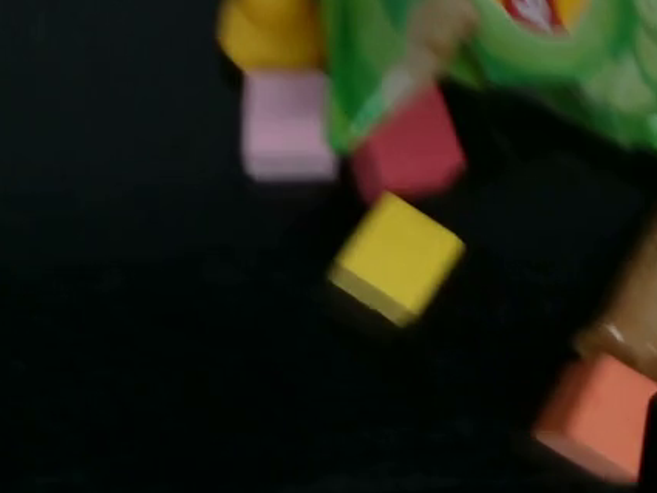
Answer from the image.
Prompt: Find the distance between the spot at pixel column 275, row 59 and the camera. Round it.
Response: Estimated at 0.38 meters.

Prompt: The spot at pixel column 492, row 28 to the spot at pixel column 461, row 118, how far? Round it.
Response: 0.09 meters

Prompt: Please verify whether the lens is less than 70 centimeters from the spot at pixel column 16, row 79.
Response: Yes

